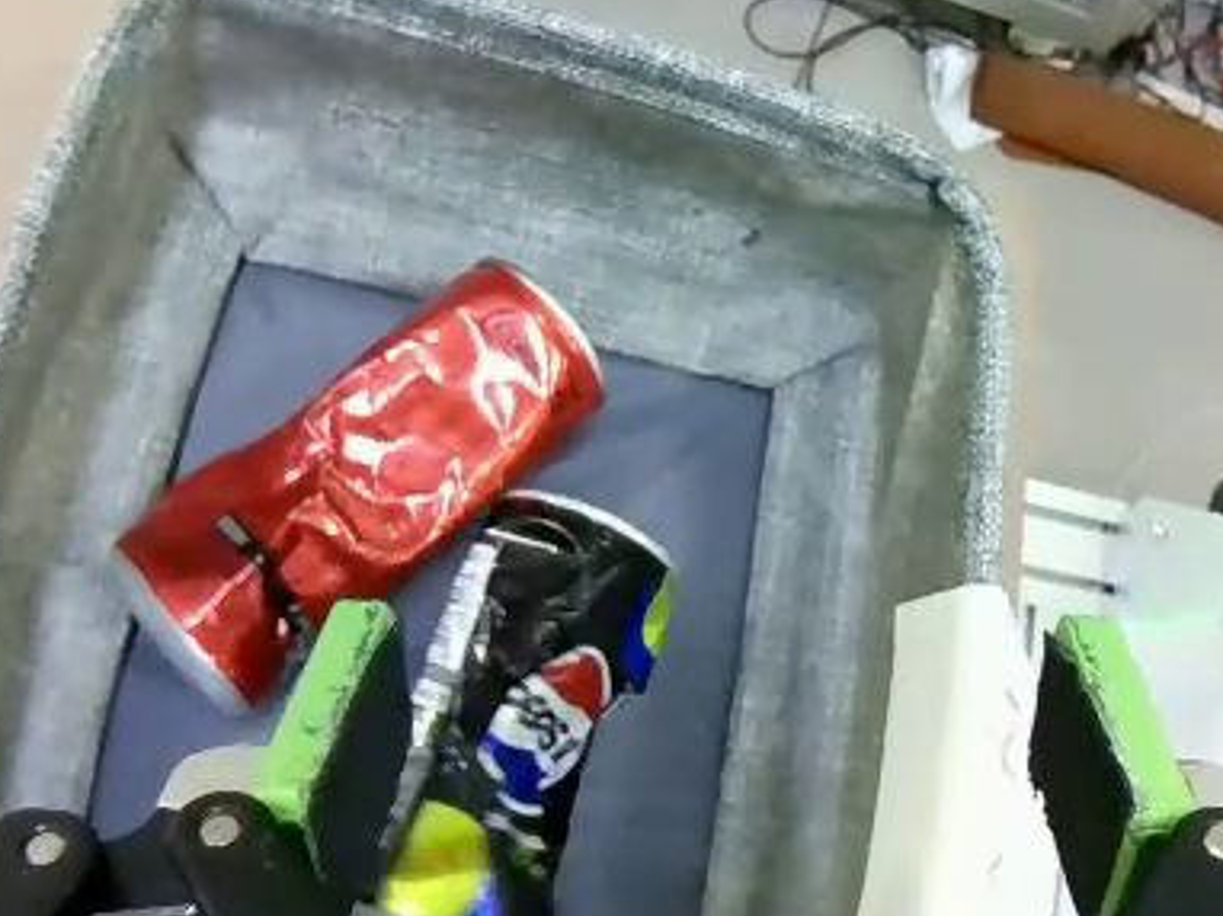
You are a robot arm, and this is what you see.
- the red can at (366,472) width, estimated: 5 centimetres
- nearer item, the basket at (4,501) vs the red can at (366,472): the basket
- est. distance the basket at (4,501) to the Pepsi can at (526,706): 13 centimetres
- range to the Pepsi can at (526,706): 26 centimetres
